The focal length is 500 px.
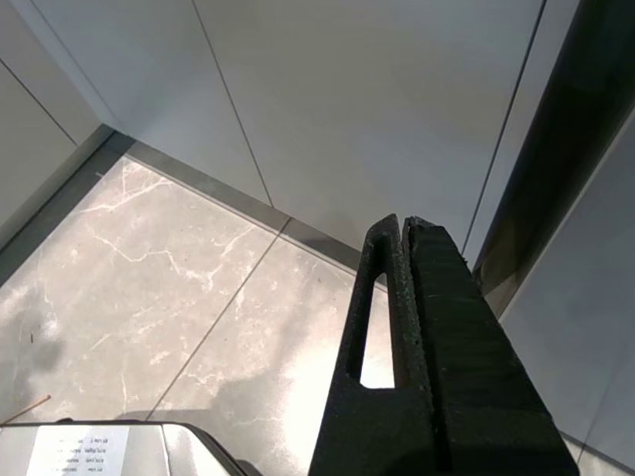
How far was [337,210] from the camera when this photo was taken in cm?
74.3

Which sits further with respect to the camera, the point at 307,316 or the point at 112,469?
the point at 307,316

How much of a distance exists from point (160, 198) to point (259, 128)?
446mm

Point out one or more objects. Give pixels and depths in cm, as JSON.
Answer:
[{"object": "thin wooden stick", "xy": [25, 409], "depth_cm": 87.9}]

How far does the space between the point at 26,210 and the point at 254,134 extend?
53.3 cm

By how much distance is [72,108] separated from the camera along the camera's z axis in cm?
91.6

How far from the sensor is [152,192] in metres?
1.045

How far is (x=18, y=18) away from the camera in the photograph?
76.6cm

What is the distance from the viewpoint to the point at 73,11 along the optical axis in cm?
67.1

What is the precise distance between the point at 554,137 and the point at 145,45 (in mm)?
499

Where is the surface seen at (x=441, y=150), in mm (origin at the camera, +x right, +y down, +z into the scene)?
(128, -90, 505)

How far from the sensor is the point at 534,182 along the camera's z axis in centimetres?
48.8

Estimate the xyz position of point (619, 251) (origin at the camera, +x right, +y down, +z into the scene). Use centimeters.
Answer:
(20.1, 0.9, 31.1)

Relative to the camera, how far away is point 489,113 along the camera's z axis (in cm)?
42.9

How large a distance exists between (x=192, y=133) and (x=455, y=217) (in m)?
0.438

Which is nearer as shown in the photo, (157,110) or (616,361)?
(616,361)

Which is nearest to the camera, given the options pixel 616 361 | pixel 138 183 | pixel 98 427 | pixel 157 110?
pixel 616 361

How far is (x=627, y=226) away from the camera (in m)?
0.289
